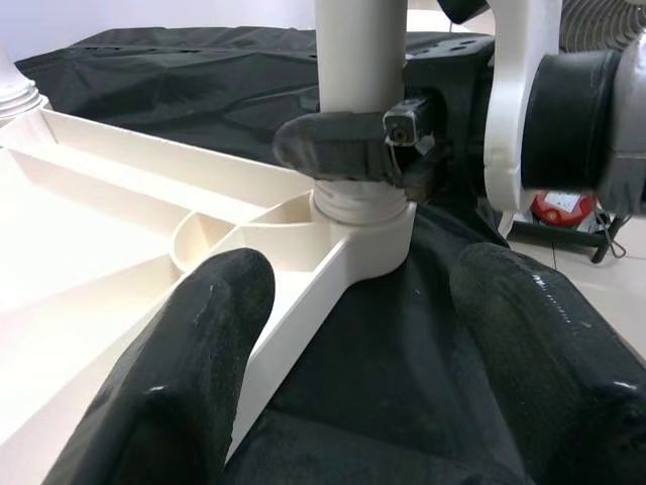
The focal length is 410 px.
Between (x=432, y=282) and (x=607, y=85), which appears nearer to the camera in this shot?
(x=607, y=85)

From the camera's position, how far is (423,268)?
189mm

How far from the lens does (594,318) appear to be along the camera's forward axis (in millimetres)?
64

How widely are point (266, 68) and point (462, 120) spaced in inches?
11.70

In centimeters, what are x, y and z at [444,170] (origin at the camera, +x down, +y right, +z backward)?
(-2.6, 4.0, -14.6)

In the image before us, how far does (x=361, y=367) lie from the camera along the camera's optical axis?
0.496 feet

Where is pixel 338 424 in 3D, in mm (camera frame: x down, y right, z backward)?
(59, 2, -134)

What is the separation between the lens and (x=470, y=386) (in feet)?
0.462

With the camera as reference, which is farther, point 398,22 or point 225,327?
point 398,22

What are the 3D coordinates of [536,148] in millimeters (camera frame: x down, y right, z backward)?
(-28, 60, -121)

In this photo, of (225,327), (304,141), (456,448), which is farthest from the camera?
(304,141)

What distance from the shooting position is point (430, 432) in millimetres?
129

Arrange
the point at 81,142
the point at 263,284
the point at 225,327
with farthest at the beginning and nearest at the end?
the point at 81,142 → the point at 263,284 → the point at 225,327

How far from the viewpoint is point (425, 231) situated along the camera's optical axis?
0.699 feet

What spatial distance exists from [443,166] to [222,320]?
0.103 metres

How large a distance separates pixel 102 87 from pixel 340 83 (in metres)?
0.364

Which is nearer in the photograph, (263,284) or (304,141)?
(263,284)

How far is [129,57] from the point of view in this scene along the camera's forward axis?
464mm

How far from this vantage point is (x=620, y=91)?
109 millimetres

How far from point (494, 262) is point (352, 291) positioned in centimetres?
10.2

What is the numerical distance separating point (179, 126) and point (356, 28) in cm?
26.6

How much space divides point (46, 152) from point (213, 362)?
34.3 centimetres

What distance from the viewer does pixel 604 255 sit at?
3.486ft
